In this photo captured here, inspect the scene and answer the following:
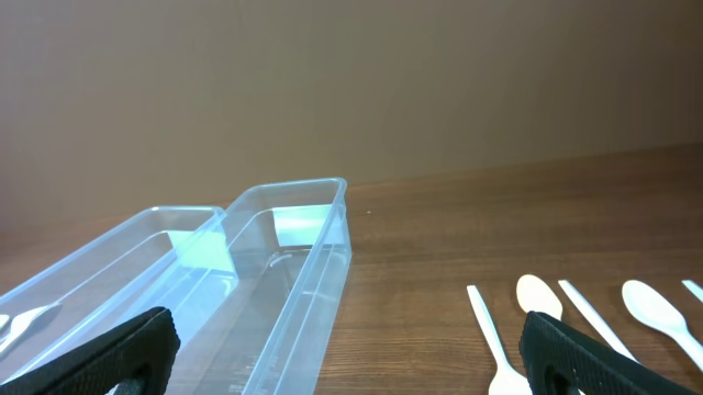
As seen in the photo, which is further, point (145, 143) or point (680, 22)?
point (145, 143)

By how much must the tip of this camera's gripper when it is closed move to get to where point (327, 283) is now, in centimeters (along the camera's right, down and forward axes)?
(-1.9, 4.7, 24.1)

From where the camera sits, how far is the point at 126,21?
0.543 m

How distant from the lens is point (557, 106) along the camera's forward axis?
54.7cm

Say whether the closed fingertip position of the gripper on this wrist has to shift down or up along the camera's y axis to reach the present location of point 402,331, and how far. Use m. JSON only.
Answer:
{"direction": "down", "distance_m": 0.090}

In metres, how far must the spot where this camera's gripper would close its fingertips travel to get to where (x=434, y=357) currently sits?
0.235

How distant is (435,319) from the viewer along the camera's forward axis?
33.1cm

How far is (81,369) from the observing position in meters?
0.063

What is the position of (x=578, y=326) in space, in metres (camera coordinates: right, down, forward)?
(0.193, 0.109, 0.295)

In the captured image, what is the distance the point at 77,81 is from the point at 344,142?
463 mm

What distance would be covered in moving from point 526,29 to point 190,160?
1.924 ft

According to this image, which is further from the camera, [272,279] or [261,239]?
[261,239]

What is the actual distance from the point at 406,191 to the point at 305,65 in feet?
0.835

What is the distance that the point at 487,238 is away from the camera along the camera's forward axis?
1.404 feet

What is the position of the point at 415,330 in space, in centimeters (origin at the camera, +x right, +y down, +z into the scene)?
(6.2, 12.3, 32.4)

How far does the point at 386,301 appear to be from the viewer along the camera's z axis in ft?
1.198

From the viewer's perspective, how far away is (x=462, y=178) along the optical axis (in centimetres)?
58.8

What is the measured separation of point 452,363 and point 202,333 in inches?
9.87

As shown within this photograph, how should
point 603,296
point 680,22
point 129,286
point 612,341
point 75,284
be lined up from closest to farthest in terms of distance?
point 612,341 < point 603,296 < point 75,284 < point 129,286 < point 680,22

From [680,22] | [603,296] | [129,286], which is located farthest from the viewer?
[680,22]

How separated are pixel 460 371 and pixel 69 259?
15.51 inches

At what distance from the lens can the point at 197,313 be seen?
0.380 metres

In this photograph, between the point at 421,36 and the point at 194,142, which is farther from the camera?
the point at 194,142

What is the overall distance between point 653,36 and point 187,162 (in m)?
0.754

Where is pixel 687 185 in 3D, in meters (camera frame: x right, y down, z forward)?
(0.434, -0.013, 0.451)

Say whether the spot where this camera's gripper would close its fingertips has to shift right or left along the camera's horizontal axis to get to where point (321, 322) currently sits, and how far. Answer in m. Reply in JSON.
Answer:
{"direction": "left", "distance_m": 0.023}

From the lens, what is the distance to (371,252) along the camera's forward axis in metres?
0.446
